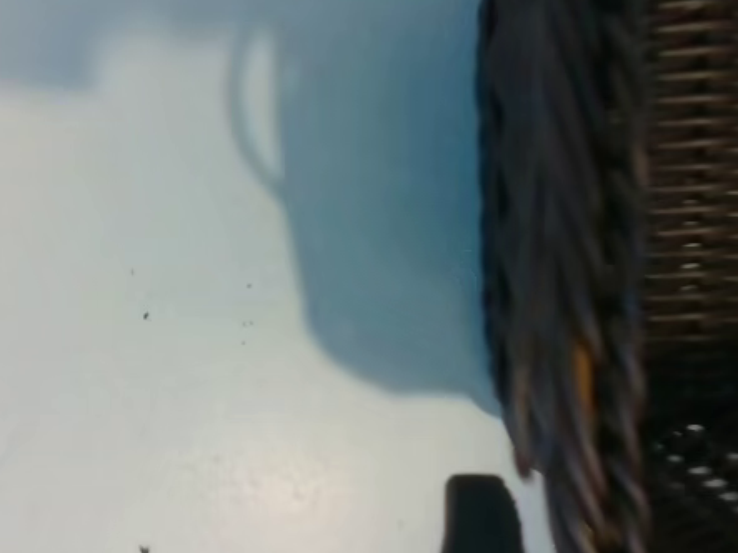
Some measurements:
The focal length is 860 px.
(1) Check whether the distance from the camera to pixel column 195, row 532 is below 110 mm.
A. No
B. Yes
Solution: A
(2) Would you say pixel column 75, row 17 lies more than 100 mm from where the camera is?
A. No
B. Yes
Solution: B
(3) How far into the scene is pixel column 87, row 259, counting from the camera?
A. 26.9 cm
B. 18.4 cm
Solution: B
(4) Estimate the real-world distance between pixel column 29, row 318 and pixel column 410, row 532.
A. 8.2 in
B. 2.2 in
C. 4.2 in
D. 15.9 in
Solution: C
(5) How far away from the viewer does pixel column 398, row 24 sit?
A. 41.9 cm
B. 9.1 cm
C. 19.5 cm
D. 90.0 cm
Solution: C
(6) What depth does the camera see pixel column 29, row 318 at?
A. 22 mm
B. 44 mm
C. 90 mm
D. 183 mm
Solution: D
